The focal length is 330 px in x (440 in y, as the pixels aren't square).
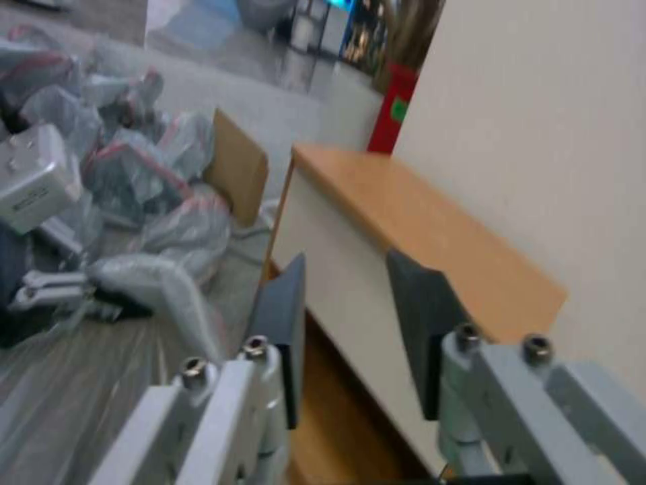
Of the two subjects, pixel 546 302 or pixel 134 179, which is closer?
pixel 546 302

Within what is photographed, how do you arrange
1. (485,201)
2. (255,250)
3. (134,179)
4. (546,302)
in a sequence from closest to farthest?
(546,302), (485,201), (134,179), (255,250)

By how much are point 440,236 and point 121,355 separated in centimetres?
65.8

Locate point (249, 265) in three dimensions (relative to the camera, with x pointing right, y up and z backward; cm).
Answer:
(-23.5, -5.3, -104.4)

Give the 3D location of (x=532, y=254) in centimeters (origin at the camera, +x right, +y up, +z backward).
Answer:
(38.5, -1.6, -59.5)

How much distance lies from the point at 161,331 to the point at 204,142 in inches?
20.81

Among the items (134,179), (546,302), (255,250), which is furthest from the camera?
(255,250)

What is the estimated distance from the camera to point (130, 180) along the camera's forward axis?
871 millimetres

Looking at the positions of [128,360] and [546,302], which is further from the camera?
[128,360]

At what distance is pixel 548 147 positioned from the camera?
56.7cm

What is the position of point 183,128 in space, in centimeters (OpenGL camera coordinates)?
(-44.7, 27.5, -104.2)

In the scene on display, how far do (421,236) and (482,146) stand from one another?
11.46 inches

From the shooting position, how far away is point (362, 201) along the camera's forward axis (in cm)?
47.1

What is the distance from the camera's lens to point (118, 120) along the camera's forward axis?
1130 millimetres

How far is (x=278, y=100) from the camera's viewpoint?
2693 mm

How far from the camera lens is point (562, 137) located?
1.810ft

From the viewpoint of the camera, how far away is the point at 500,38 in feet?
1.980

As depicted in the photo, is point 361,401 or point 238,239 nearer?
point 361,401

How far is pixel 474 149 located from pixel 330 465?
54.0 cm

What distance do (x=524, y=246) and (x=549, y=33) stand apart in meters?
0.279

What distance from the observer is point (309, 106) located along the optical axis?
116.68 inches

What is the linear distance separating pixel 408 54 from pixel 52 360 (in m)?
1.134

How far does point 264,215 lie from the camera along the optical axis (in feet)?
4.233
